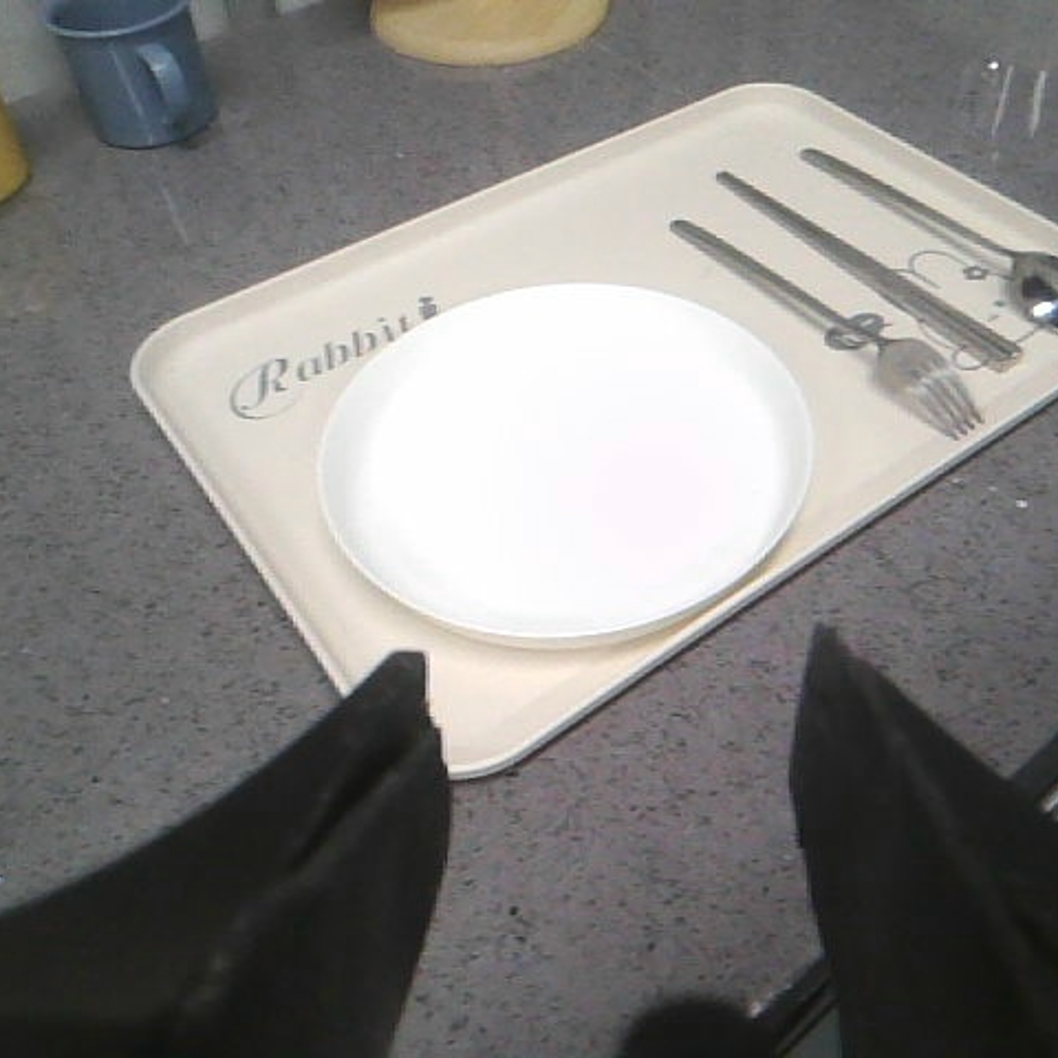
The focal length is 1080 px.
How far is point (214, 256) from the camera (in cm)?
51.9
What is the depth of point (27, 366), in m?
0.469
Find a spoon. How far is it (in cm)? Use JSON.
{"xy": [1048, 285], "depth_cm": 47.7}
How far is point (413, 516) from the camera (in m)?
0.398
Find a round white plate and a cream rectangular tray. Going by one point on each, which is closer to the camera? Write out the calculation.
Round white plate: at (567, 461), depth ≈ 41.4 cm
Cream rectangular tray: at (239, 380), depth ≈ 45.6 cm
Depths: 41.4 < 45.6
Closer: round white plate
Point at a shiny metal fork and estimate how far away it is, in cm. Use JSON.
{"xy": [915, 373], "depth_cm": 44.4}
